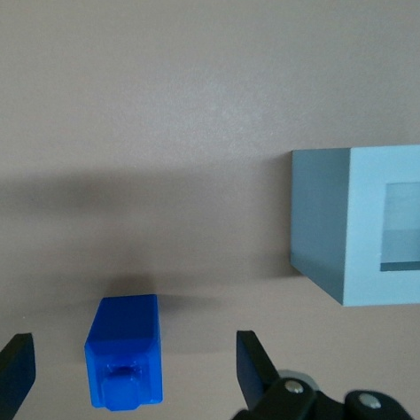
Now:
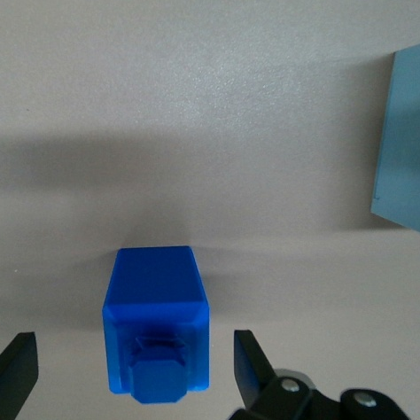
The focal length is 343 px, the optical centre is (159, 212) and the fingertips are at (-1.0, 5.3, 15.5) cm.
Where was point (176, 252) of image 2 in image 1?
[144, 300]
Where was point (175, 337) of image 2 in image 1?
[134, 364]
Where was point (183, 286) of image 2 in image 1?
[144, 327]
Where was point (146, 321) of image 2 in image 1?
[116, 352]
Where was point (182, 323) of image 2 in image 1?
[139, 354]
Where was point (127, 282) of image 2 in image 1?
[104, 324]
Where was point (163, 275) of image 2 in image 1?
[131, 318]
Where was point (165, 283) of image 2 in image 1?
[131, 324]
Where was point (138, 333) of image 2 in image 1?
[109, 361]
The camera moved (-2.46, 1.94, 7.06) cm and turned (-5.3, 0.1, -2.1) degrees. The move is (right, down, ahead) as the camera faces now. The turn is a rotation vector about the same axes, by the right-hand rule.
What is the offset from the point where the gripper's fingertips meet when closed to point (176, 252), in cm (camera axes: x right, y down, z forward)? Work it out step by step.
Same point in image 1: (144, 300)
Lens distortion: small
Without the rotation = (144, 300) rotated by (5.3, -0.1, 2.1) degrees = (141, 266)
Disparity in x = 141 − 176 = -35 px
Pixels from centre = 141 − 159 = -18 px
Depth = (focal length × move right − pixels from centre × move ahead) / disparity = (343 × (-2.46) − (-18) × 7.06) / (-35) = (-843.78 − (-127.08)) / (-35) = -716.7 / (-35) = 20.5 cm
Right of the camera = (x − centre x) × depth / focal length = (176 − 159) × 20.5 / 343 = 1.0 cm
Down from the camera = (y − centre y) × depth / focal length = (252 − 212) × 20.5 / 343 = 2.4 cm
From the fingertips = (right, down, depth) − fingertips = (1.0, 2.4, 20.5) − (-1.0, 5.3, 15.5) = (2.0, -2.9, 5.0) cm
Is that point where the fingertips would close? no
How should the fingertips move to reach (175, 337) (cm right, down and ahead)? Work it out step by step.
Same point in image 1: (134, 364)
Lens distortion: small
Without the rotation = (134, 364) rotated by (5.3, -0.1, 2.1) degrees = (129, 326)
Disparity in x = 129 − 175 = -46 px
Pixels from centre = 129 − 159 = -30 px
Depth = (focal length × move right − pixels from centre × move ahead) / disparity = (343 × (-2.46) − (-30) × 7.06) / (-46) = (-843.78 − (-211.8)) / (-46) = -631.98 / (-46) = 13.7 cm
Right of the camera = (x − centre x) × depth / focal length = (175 − 159) × 13.7 / 343 = 0.6 cm
Down from the camera = (y − centre y) × depth / focal length = (337 − 212) × 13.7 / 343 = 5.0 cm
From the fingertips = (right, down, depth) − fingertips = (0.6, 5.0, 13.7) − (-1.0, 5.3, 15.5) = (1.6, -0.3, -1.8) cm
Is that point where the fingertips would close? yes
